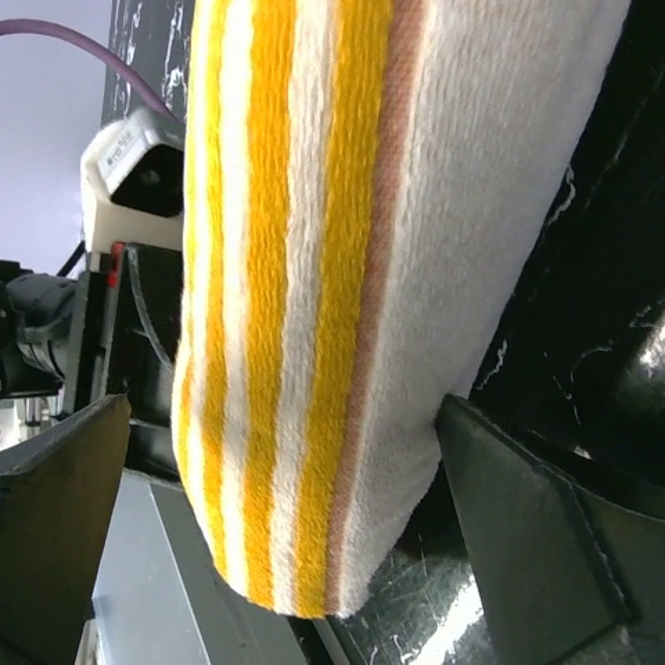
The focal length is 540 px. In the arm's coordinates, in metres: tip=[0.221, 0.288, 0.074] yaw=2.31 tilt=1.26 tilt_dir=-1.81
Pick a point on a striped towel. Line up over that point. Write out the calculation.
Striped towel: at (383, 144)
Spot straight below the gripper: (281, 409)
Gap right in the image ≈ 0.051 m
Gap up in the image ≈ 0.055 m
Image right, in the arm's axes = (cos(yaw), sin(yaw)) = (cos(2.31), sin(2.31)) = (-0.674, 0.739)
Image up, in the arm's axes = (-sin(yaw), cos(yaw)) = (-0.739, -0.674)
Move = gap right × image right + gap up × image up = 0.051 × (-0.674, 0.739) + 0.055 × (-0.739, -0.674) = (-0.075, 0.001) m
New position = tip + move = (0.221, 0.288) + (-0.075, 0.001) = (0.146, 0.289) m
Length of the move = √((-0.075)² + 0.001²) = 0.075 m
Lined up already (within 0.02 m)? 0.075 ≥ 0.02, so no
